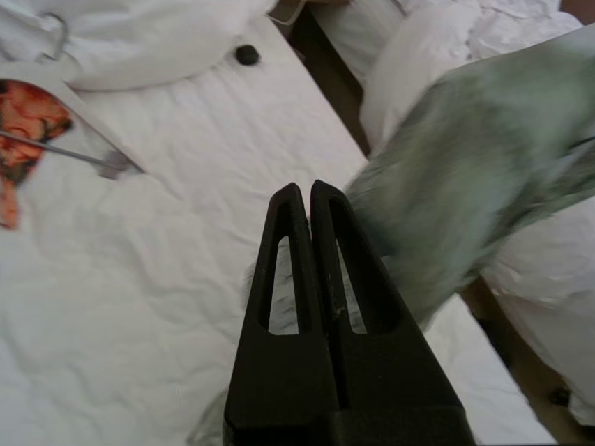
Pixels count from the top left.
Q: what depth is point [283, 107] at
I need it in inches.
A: Depth: 40.3 inches.
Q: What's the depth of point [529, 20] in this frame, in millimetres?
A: Looks like 1531 millimetres.
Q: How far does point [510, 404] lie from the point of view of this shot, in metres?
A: I'd estimate 0.791 metres.
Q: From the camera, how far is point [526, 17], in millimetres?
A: That's 1543 millimetres.
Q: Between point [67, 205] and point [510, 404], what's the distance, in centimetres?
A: I'd say 80.5 centimetres.
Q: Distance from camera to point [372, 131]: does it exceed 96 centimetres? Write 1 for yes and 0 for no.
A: 1
